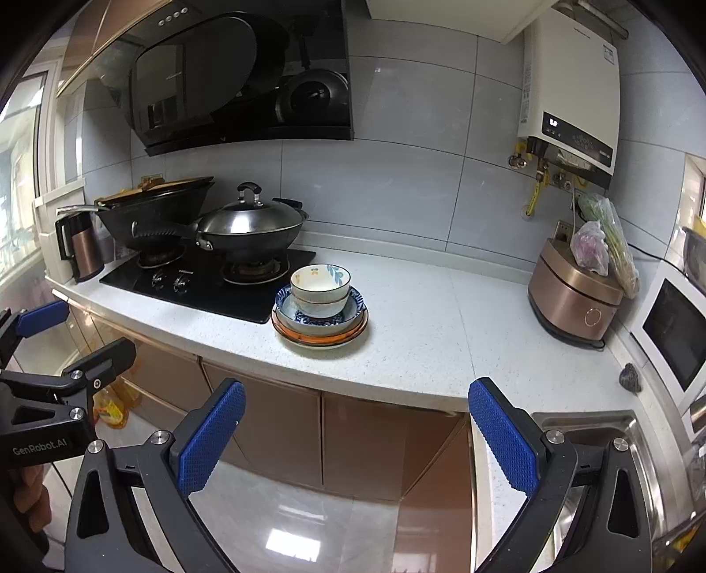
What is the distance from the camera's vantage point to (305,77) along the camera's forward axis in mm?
693

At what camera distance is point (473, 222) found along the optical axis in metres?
0.930

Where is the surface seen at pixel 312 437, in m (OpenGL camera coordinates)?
(-0.122, -0.380, -0.713)

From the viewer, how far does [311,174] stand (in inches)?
37.40

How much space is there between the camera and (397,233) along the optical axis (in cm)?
101.4

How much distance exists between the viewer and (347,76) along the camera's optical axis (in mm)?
679

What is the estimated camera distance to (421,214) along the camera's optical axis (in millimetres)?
960

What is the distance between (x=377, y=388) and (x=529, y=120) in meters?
0.907

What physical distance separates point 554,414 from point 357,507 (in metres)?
0.967

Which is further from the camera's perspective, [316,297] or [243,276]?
[243,276]

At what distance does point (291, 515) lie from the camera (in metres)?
0.925

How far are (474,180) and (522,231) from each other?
0.901 ft

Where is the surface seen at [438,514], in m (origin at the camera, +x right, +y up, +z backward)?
(0.195, -0.496, -0.486)

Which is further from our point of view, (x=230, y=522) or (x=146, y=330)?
(x=230, y=522)

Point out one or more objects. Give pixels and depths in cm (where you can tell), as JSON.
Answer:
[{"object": "copper rice cooker", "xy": [574, 300], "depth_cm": 60.3}, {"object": "plate", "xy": [320, 341], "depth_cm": 55.3}, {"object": "top bowl", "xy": [320, 280], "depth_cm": 63.8}, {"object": "microwave", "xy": [675, 331]}, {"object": "steel sink", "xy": [597, 436]}]

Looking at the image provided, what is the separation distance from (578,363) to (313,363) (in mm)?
740

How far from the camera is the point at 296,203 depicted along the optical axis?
3.097 feet
